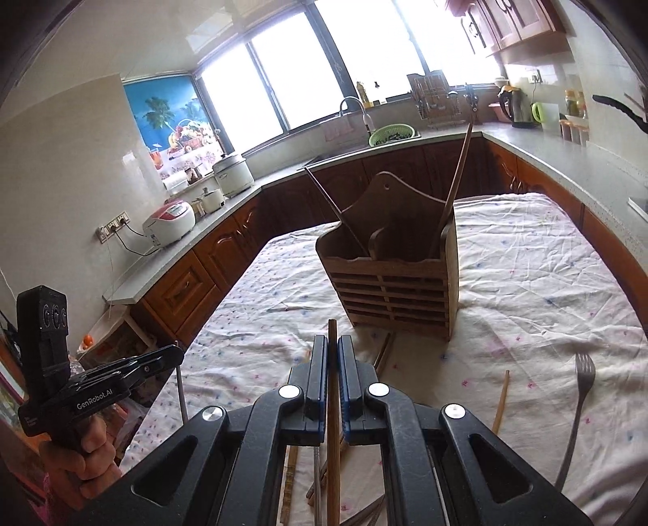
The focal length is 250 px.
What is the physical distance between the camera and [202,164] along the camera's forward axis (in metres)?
1.896

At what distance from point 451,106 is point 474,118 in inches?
6.84

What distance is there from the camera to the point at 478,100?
1121 millimetres

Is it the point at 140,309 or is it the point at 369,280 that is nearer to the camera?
the point at 369,280

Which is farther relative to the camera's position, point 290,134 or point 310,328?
point 290,134

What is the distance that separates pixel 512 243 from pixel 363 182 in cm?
115.4

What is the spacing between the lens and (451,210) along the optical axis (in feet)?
0.765

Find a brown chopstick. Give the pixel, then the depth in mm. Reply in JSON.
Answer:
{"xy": [333, 425], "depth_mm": 102}

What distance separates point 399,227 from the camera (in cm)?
27.1

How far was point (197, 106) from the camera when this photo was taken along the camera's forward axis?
5.806ft

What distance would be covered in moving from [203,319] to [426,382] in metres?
1.150

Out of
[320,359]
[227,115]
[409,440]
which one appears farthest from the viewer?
[227,115]

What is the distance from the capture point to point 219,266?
1245 mm

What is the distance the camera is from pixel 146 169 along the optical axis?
4.208 feet

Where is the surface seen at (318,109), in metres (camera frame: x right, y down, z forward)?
(-0.092, -1.456, 1.794)

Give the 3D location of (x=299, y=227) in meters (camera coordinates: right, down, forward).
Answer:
(-0.210, -0.350, 1.709)

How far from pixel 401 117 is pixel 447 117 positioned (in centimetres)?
35.2

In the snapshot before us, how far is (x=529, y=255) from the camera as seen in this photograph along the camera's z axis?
1.006 ft
